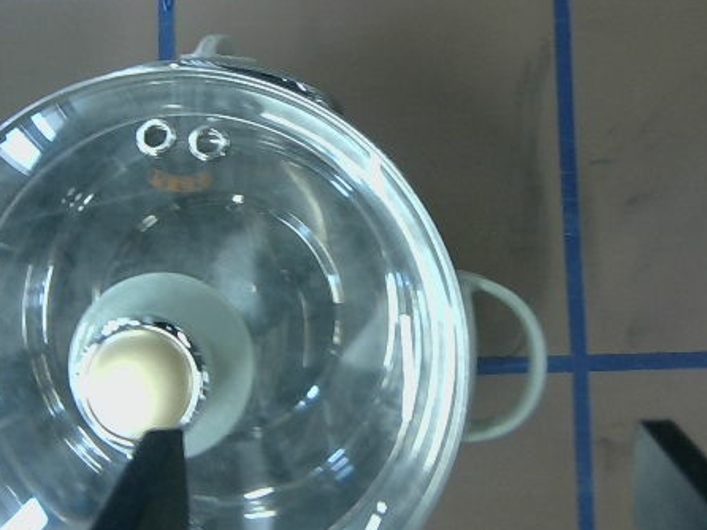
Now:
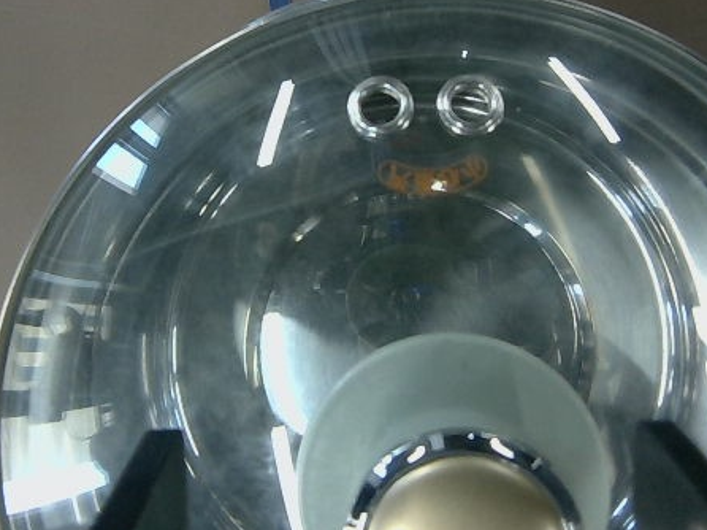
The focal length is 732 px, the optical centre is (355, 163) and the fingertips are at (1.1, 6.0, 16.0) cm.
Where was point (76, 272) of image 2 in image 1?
out of view
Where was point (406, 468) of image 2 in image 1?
[124, 329]
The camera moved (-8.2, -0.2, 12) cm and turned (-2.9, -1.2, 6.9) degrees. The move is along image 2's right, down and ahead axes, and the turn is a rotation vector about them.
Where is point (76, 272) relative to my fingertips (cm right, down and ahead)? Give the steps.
In image 1: out of view, so can't triangulate
Depth by eye ~ 20.1 cm
Right of the camera = (x - centre x) * depth / focal length = (76 - 355) * 20.1 / 732 = -7.7 cm
Down from the camera = (y - centre y) * depth / focal length = (272 - 163) * 20.1 / 732 = 3.0 cm
From the fingertips = (right, down, depth) - fingertips = (-7.7, 3.0, 20.1) - (1.1, 6.0, 16.0) = (-8.8, -3.0, 4.1) cm
Is that point where the fingertips would close? no
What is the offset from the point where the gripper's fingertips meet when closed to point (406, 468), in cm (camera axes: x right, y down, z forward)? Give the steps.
In image 1: (124, 329)
Lens distortion: small
Corrected for the turn = (124, 329) rotated by (2.9, 1.2, -6.9) degrees = (162, 315)
Shift in x = 162 - 406 = -244 px
Pixels from centre = 162 - 355 = -193 px
Depth = (focal length * move right - pixels from centre * move ahead) / shift = (732 * (-8.2) - (-193) * 12) / (-244) = (-6002.4 - (-2316)) / (-244) = -3686.4 / (-244) = 15.1 cm
Right of the camera = (x - centre x) * depth / focal length = (406 - 355) * 15.1 / 732 = 1.1 cm
Down from the camera = (y - centre y) * depth / focal length = (468 - 163) * 15.1 / 732 = 6.3 cm
From the fingertips = (right, down, depth) - fingertips = (1.1, 6.3, 15.1) - (1.1, 6.0, 16.0) = (0.0, 0.3, -0.9) cm
Is that point where the fingertips would close? yes
